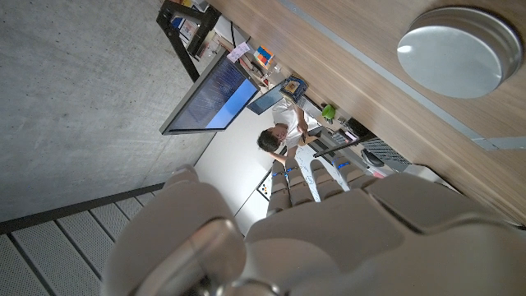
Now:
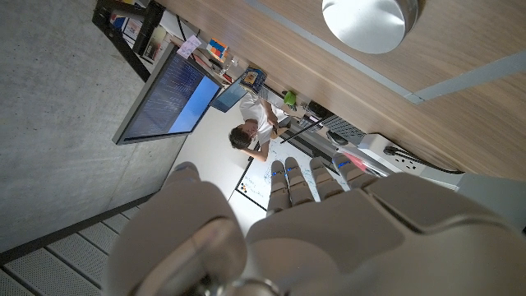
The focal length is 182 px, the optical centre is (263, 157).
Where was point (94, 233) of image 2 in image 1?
[128, 206]
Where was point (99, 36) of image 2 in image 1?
[158, 33]
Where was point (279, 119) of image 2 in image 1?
[309, 127]
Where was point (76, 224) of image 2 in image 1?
[115, 195]
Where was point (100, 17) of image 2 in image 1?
[163, 17]
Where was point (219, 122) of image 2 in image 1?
[251, 122]
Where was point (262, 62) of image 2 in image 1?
[306, 74]
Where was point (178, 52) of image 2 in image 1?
[228, 56]
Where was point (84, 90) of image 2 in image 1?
[138, 79]
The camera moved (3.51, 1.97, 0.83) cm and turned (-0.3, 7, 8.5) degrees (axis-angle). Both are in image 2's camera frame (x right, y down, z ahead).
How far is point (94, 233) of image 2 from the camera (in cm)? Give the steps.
Match in image 1: (128, 206)
Lens distortion: small, but non-square pixels can throw off triangulation
Depth by eye ≈ 151.0 cm
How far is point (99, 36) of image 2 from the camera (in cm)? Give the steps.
Match in image 1: (158, 33)
Lens distortion: small, but non-square pixels can throw off triangulation
Depth by eye ≈ 96.8 cm
